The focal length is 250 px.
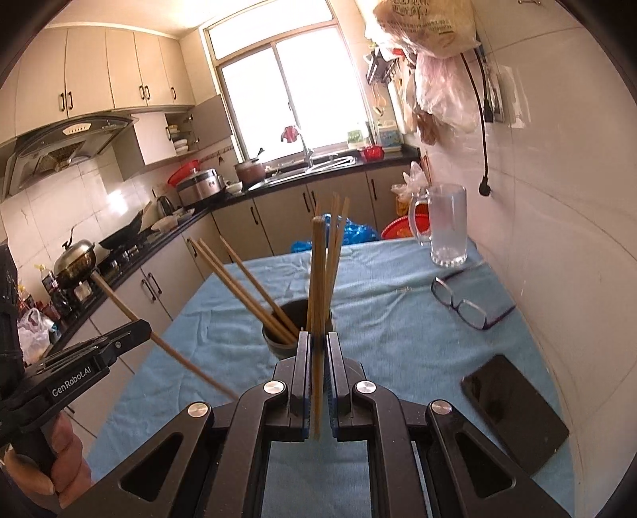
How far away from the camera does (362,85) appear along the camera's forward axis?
55.48 inches

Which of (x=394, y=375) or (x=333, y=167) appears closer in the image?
(x=394, y=375)

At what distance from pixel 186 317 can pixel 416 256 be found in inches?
21.35

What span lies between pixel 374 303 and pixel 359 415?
0.35m

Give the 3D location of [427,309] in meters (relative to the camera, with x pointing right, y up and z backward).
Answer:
(0.182, -0.055, -0.360)

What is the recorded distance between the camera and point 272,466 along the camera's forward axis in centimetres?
21.1

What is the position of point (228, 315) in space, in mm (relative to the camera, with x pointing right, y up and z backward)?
(-180, -84, -486)

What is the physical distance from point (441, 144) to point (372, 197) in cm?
62.3

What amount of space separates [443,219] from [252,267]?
1.593 feet

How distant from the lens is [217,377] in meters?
0.35

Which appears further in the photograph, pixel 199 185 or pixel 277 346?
pixel 199 185

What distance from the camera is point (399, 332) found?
34.0 cm

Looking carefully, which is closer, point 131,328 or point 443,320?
point 131,328

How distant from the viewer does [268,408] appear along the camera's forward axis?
71 millimetres

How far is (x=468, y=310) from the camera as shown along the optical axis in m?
0.33

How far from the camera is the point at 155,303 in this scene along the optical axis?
1.05 meters

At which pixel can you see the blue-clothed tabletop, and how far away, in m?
[398,339], 0.331 m

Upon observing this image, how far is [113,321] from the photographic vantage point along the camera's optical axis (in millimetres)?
790
